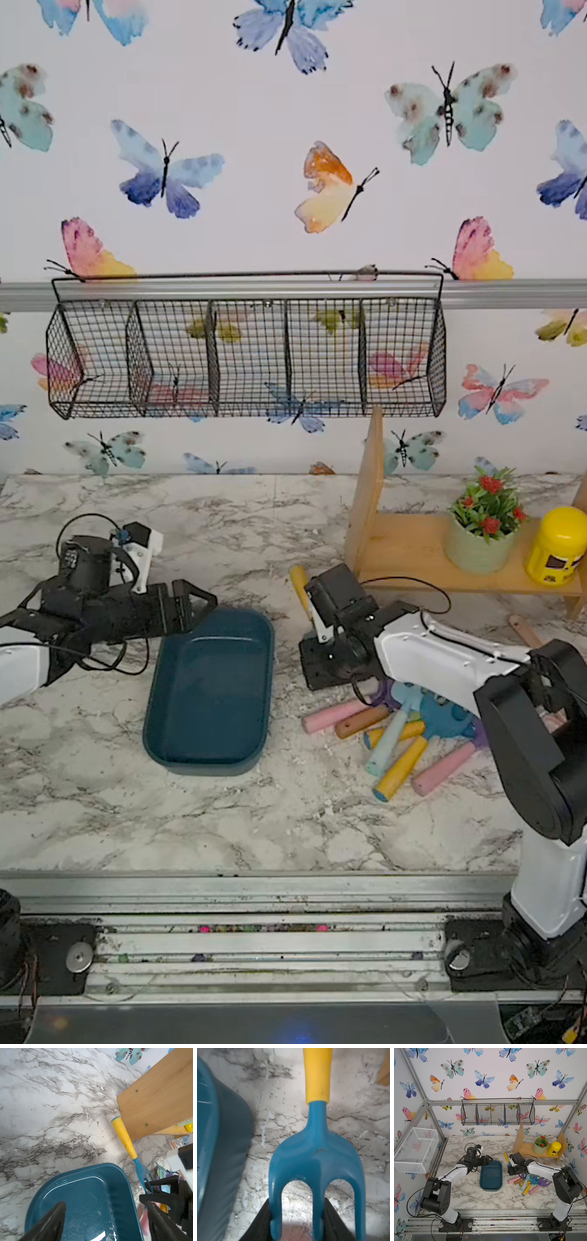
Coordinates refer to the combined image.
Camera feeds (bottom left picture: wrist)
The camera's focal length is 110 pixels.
How far is the yellow handle located at (125, 1138) in front of your fingers, counting only the direction they point?
Something like 17.0 centimetres.
Depth of the storage box located at (83, 1198) from the viewer?
The depth is 21.3 centimetres.
Would lining up on the storage box located at (83, 1198) mean heading right? Return a boolean.
false
Please check if the fingers are aligned to the yellow handle located at (125, 1138) within 3 centimetres. Return a boolean.
false
